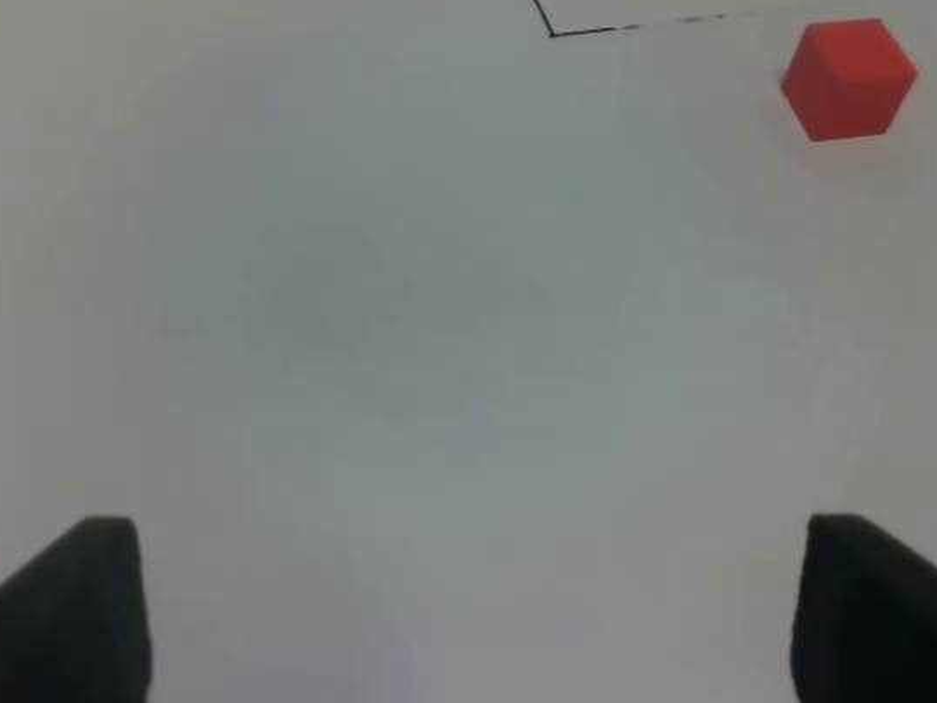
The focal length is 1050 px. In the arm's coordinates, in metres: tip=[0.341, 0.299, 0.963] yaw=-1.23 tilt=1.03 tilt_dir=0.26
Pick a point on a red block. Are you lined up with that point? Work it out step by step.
Red block: pixel (847, 78)
Going straight down, the gripper lands: below the picture
Error right in the picture: about 0.202 m
Error up in the picture: about 0.307 m
Picture right, in the arm's axes = (cos(yaw), sin(yaw)) = (cos(-1.23), sin(-1.23)) = (0.334, -0.942)
Picture up, in the arm's axes = (-sin(yaw), cos(yaw)) = (0.942, 0.334)
Move = error right * picture right + error up * picture up = 0.202 * (0.334, -0.942) + 0.307 * (0.942, 0.334) = (0.357, -0.088) m
New position = tip + move = (0.341, 0.299) + (0.357, -0.088) = (0.698, 0.211) m
Length of the move = sqrt(0.357^2 + (-0.088)^2) = 0.368 m
Lined up (within 0.02 m)? 0.368 >= 0.02, so no
